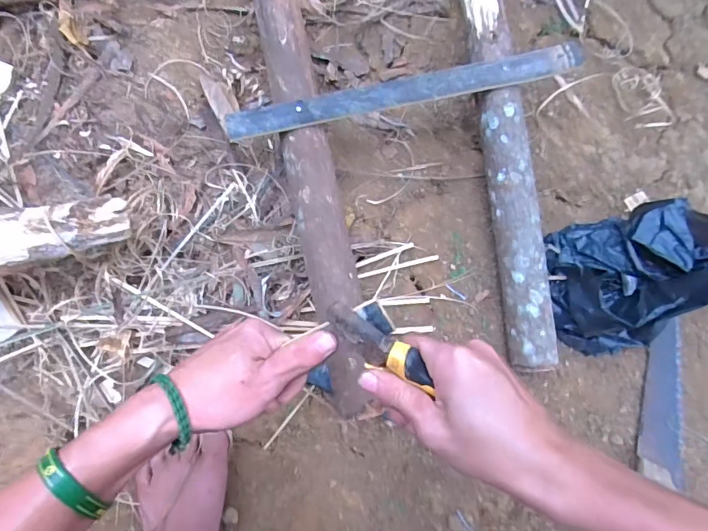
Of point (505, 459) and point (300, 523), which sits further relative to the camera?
point (300, 523)

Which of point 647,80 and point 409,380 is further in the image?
point 647,80

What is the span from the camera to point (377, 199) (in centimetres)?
59.3

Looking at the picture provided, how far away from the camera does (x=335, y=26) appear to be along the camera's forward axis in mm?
618

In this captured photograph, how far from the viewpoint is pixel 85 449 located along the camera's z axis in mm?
269

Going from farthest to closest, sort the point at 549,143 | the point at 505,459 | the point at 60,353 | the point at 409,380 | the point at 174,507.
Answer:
the point at 549,143 > the point at 60,353 > the point at 174,507 > the point at 409,380 > the point at 505,459

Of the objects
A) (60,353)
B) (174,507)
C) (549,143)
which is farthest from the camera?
(549,143)

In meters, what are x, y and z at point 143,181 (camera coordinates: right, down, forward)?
(-0.251, -0.100, 0.545)

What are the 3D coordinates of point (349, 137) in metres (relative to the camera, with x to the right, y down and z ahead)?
(-0.006, -0.165, 0.602)

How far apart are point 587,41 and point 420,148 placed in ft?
0.973

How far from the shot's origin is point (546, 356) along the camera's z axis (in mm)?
521

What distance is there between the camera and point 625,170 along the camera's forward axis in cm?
62.0

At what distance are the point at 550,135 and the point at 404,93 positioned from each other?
23.0 cm

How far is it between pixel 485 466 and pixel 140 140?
0.504 metres

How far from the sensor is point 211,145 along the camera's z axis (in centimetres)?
57.4

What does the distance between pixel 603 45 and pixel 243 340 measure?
0.649m

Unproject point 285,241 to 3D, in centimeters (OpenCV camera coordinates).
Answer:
(-8.2, -2.9, 55.2)

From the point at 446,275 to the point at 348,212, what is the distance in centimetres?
14.4

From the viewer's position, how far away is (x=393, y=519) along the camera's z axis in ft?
1.759

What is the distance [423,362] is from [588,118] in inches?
19.29

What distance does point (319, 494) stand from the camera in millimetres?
526

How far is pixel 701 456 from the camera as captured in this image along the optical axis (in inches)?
22.14

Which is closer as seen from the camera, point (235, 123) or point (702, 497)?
point (235, 123)
